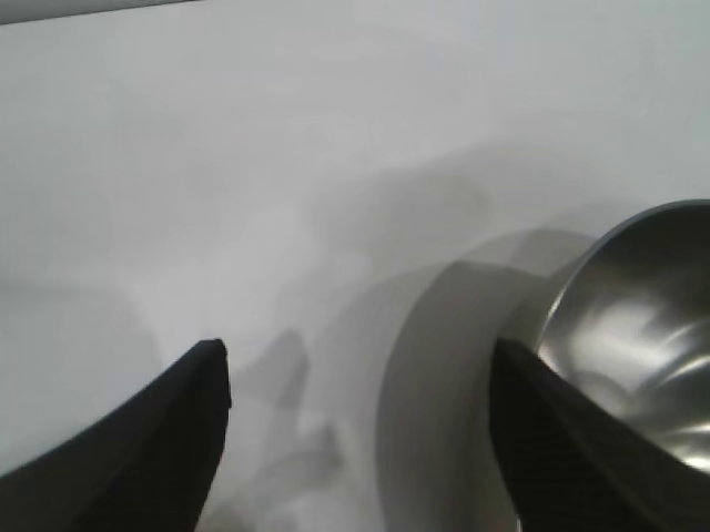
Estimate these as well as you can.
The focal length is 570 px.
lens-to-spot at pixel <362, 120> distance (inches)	11.9
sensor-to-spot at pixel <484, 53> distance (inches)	13.6
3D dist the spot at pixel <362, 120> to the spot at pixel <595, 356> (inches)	6.9
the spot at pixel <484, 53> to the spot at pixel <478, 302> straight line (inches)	6.0
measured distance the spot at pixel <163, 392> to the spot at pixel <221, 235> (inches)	6.8
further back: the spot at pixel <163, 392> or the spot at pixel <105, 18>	spot at pixel <105, 18>
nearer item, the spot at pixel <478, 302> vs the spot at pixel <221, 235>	spot at pixel <221, 235>
